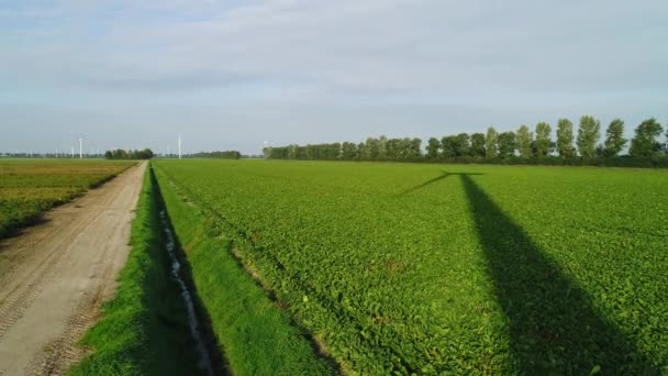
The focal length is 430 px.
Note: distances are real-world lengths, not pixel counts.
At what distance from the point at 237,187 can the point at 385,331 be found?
35.7 m

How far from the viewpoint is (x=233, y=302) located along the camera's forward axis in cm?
1039

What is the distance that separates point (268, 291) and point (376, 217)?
12046mm

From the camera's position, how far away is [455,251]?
13.9 meters

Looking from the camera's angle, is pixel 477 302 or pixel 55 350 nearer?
pixel 55 350

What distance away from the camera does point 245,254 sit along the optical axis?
1379 cm

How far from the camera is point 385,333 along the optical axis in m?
7.70

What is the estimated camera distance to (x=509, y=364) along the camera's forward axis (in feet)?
21.5

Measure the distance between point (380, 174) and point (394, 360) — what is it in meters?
63.9

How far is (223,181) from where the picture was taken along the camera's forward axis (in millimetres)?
49719

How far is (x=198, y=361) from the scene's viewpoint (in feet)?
27.6

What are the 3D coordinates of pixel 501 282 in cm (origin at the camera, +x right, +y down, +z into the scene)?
(409, 229, 1052)

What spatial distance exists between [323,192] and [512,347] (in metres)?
29.4

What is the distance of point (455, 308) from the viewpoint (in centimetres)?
880

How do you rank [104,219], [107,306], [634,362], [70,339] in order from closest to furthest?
[634,362] → [70,339] → [107,306] → [104,219]

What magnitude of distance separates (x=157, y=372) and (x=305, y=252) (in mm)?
6761

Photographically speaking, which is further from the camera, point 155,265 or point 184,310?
point 155,265

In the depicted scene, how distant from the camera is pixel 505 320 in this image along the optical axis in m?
8.09

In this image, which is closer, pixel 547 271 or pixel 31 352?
pixel 31 352

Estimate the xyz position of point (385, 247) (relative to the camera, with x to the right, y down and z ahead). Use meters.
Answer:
(1.70, 1.99, 14.30)

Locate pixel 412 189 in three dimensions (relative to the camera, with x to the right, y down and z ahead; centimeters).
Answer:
(722, 15, 3959)

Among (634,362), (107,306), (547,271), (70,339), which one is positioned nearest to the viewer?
(634,362)

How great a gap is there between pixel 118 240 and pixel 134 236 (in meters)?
0.69
